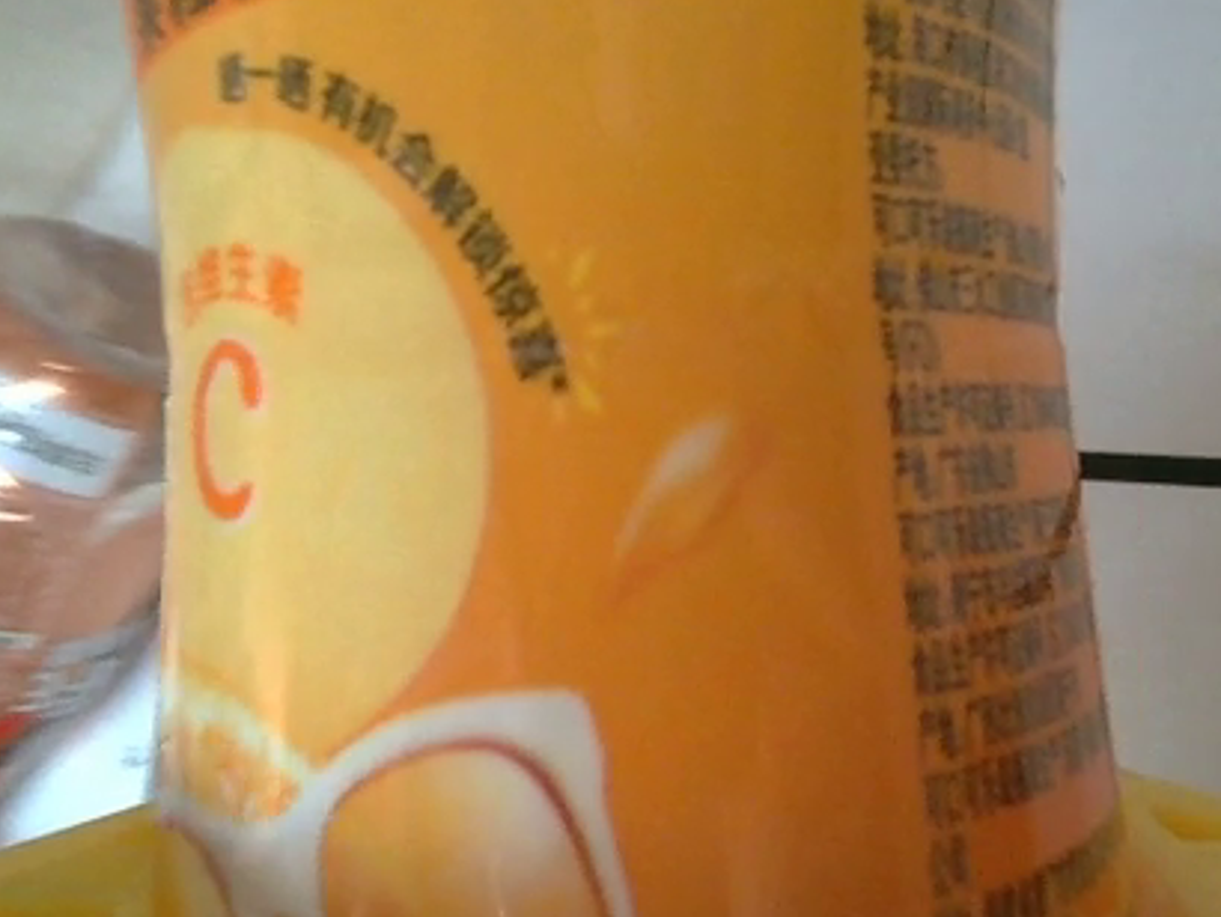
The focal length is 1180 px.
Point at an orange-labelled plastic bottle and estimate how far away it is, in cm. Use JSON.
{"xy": [606, 421], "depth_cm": 5.2}
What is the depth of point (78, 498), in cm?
18.7
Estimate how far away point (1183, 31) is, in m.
0.164
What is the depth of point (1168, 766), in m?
0.145
